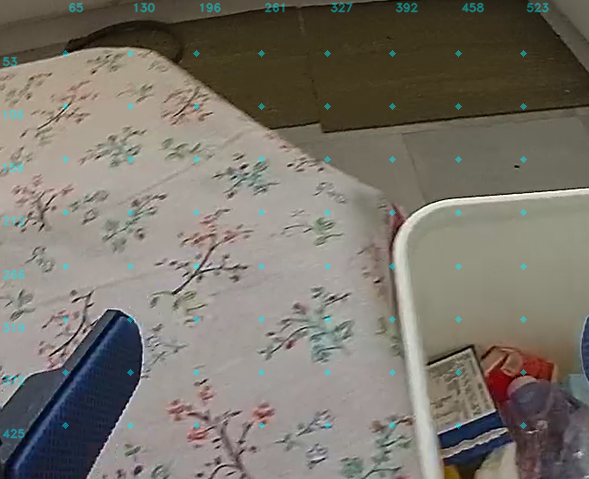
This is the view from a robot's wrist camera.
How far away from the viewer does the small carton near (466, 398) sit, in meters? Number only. 0.416
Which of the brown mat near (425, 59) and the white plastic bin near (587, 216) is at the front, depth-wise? white plastic bin
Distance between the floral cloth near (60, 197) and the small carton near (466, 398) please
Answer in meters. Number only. 0.344
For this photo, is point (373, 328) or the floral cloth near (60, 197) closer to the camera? point (373, 328)
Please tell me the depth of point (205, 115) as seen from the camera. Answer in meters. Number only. 0.425
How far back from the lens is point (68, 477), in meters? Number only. 0.081
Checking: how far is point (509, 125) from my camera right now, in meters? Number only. 0.778
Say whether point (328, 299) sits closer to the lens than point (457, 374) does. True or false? True.
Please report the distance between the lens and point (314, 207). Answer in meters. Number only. 0.356
